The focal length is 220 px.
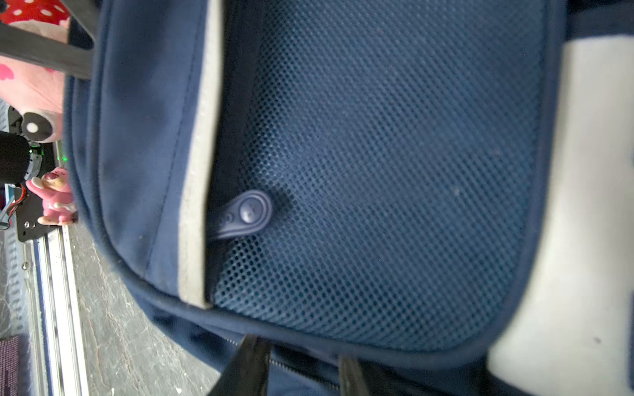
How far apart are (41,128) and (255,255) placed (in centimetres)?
32.8

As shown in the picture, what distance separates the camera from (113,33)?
3.03 inches

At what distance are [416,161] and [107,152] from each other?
10.4cm

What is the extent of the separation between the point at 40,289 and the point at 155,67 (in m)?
0.402

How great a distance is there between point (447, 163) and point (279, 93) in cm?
5.4

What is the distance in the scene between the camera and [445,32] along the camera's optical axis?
0.064 m

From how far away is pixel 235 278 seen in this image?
0.073 meters

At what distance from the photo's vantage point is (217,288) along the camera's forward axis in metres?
0.073

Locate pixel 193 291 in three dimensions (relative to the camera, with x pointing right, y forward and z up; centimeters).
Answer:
(-3.5, 7.1, -2.8)

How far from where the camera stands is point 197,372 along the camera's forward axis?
217mm

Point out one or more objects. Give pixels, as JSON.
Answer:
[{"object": "mesh pocket", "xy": [376, 171]}]

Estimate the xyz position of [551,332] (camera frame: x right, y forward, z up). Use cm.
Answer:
(6.7, 6.0, -3.4)

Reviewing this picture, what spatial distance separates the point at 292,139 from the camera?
0.225ft

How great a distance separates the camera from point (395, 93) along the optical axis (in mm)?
65

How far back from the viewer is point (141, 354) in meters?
0.239
